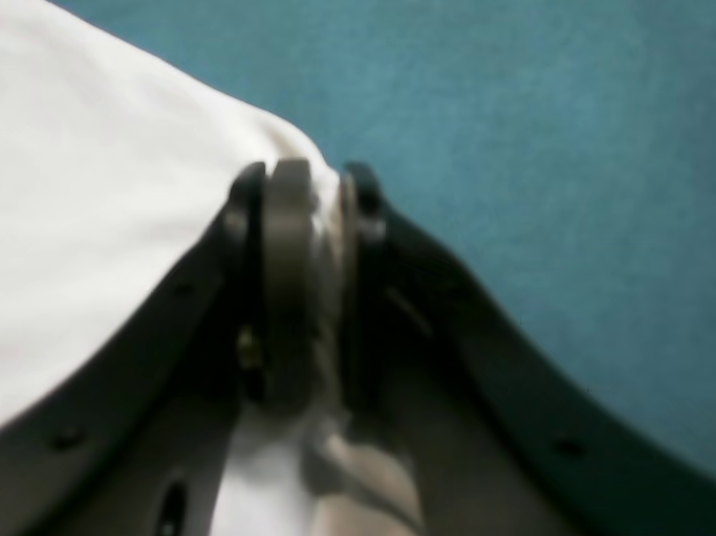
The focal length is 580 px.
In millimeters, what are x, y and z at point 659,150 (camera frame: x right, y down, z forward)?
(67, -26, 131)

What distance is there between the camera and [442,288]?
0.08 metres

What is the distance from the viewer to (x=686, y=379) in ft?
0.38

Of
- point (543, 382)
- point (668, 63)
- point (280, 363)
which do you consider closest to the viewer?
point (543, 382)

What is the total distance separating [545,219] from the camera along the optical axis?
0.421ft

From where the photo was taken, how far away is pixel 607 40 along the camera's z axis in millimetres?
141

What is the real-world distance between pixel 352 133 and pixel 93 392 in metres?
0.10

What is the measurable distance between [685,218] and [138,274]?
11.8cm

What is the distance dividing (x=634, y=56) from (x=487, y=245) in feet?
0.20

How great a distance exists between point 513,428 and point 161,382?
0.125ft

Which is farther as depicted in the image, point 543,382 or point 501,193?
point 501,193

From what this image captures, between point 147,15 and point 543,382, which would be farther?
point 147,15

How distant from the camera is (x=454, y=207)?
13.2 cm

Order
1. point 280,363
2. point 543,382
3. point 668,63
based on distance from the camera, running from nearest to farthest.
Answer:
point 543,382 < point 280,363 < point 668,63

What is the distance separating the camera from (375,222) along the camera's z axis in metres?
0.10

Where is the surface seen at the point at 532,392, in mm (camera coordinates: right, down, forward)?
(19, 14, 66)

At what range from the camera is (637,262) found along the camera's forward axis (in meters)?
0.12

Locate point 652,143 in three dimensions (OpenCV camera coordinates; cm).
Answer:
(6.6, -2.8, 13.1)

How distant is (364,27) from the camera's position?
150mm

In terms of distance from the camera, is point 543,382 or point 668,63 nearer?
point 543,382

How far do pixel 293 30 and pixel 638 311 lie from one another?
0.11 m

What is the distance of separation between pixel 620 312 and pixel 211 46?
0.395 feet

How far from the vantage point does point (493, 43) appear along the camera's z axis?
145 mm
